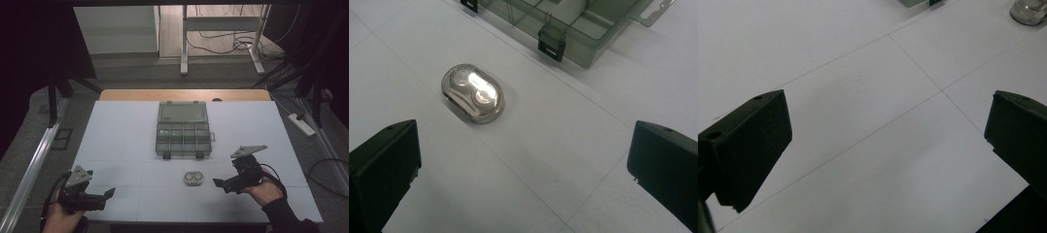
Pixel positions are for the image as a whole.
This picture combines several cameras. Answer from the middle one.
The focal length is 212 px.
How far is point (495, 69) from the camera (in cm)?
21.5
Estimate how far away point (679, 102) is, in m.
0.176
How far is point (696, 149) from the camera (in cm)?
6.7
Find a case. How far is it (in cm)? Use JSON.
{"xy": [473, 92], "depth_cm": 18.9}
